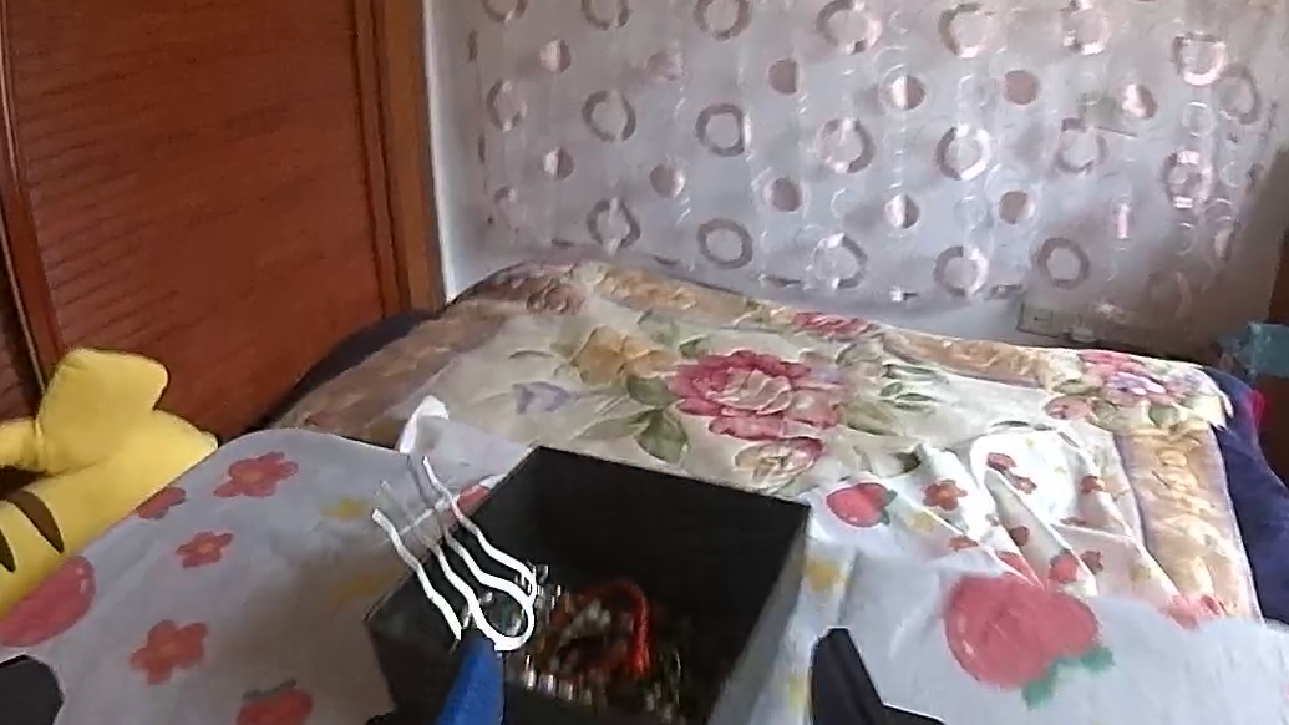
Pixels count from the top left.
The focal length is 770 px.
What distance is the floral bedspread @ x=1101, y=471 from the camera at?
Roughly 92.4cm from the viewpoint.
